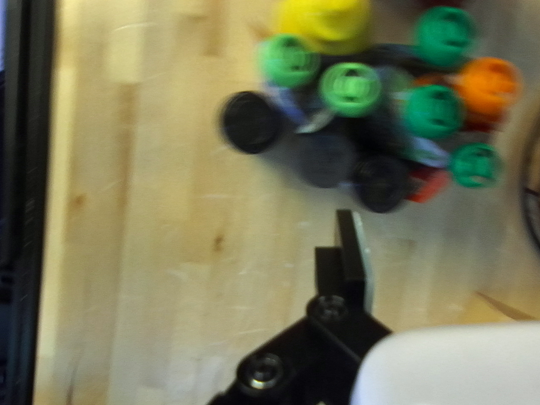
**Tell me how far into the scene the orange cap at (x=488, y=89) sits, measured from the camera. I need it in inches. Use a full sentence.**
From where the picture was taken, the orange cap at (x=488, y=89) is about 10.6 in away.

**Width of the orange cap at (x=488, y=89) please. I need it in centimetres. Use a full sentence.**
The orange cap at (x=488, y=89) has a width of 3.6 cm.

